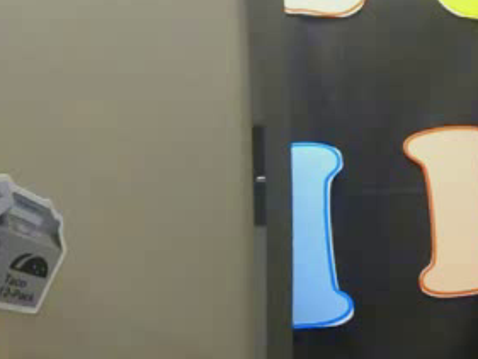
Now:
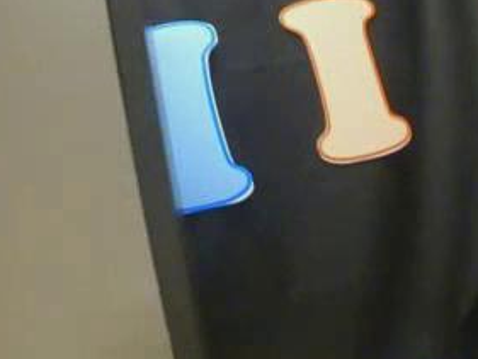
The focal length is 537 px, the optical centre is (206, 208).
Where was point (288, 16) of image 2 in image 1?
[412, 145]
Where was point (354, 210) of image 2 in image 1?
[444, 340]
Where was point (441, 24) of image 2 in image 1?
out of view
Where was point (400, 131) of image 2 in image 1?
out of view
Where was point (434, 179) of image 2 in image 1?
out of view
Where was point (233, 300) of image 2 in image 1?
out of view
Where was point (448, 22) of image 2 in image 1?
out of view
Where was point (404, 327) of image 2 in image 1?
out of view
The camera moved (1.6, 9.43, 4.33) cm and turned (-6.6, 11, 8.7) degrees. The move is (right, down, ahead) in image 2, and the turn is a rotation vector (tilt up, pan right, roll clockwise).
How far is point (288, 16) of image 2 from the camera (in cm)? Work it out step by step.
Match in image 1: (412, 145)
Lens distortion: too large to triangulate
Estimated depth ≈ 81.5 cm
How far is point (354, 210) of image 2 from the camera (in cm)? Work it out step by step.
Match in image 1: (444, 340)
Lens distortion: too large to triangulate
Estimated depth ≈ 84.0 cm
